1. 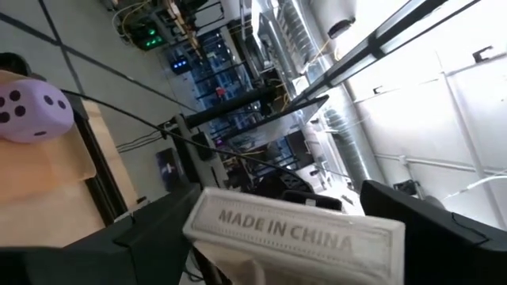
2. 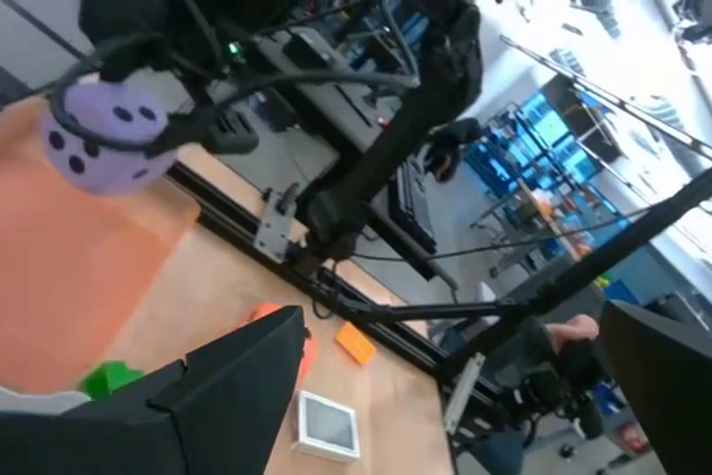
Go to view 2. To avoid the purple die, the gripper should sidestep right.
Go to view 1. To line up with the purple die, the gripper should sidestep left.
